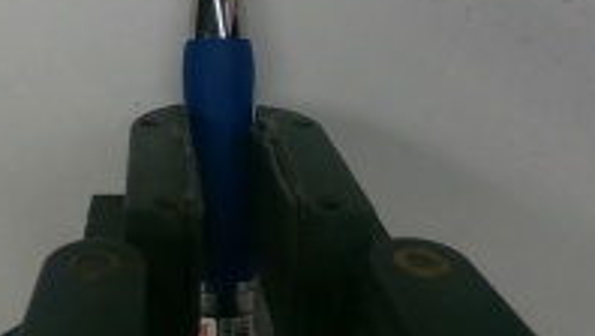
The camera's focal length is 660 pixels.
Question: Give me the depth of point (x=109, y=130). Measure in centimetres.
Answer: roughly 11.0 cm

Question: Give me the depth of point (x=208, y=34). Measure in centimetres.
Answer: roughly 9.0 cm

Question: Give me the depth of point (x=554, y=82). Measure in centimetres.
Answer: roughly 11.2 cm

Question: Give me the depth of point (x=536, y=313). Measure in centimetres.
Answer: roughly 11.2 cm

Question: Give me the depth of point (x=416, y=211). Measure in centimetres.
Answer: roughly 11.1 cm

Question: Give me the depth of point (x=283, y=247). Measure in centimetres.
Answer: roughly 7.8 cm

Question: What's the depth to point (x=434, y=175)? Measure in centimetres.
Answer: roughly 11.1 cm

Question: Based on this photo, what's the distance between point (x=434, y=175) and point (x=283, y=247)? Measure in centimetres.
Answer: roughly 4.1 cm

